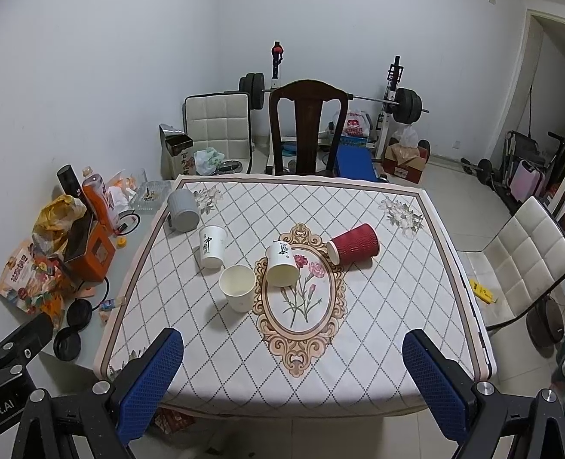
distance from camera to the tabletop at (380, 350) - 48 cm
camera depth of point (452, 380) - 7 cm
closest to lens, point (64, 259) or point (428, 271) - point (64, 259)
depth order point (190, 88) vs point (268, 49) - farther - point (268, 49)
depth reading for point (90, 142) - 70 cm
